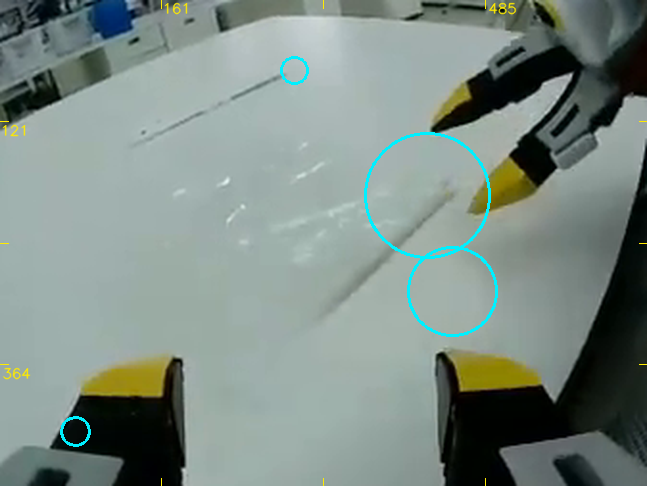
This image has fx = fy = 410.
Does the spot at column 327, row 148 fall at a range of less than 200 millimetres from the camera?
no

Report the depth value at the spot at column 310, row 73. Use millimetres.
The camera is 667 millimetres from the spot at column 310, row 73.

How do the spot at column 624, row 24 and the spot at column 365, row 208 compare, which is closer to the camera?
The nearer one is the spot at column 624, row 24.

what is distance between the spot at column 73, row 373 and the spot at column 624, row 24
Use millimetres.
It comes to 425 millimetres.

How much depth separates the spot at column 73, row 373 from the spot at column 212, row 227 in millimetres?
The spot at column 212, row 227 sits 115 millimetres further back.

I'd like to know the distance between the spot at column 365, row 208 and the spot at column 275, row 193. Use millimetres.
94 millimetres or so.

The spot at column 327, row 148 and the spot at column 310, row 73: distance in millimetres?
295 millimetres or so.

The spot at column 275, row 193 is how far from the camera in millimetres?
Somewhere near 391 millimetres.

